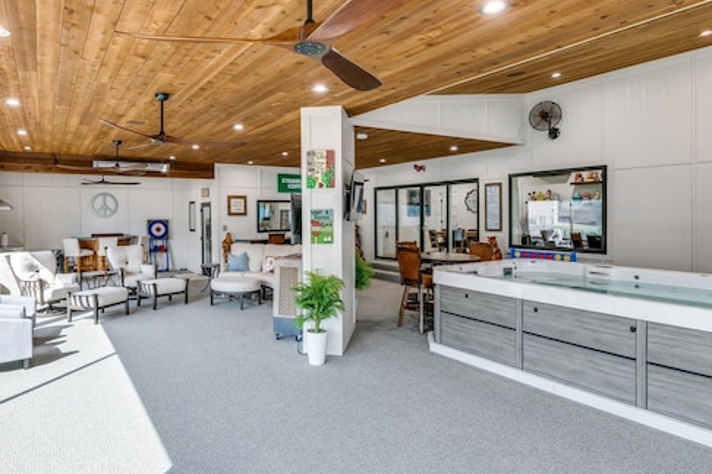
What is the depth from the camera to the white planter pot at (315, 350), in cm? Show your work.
Edge pixels: (315, 331), (315, 366)
Real span across the line of sight: about 35.4 cm
Apparent span = 366 - 331 = 35 px
Focal length: about 440 px
Depth = focal length * real span / apparent span = 440 * 35.4 / 35 = 445.0 cm
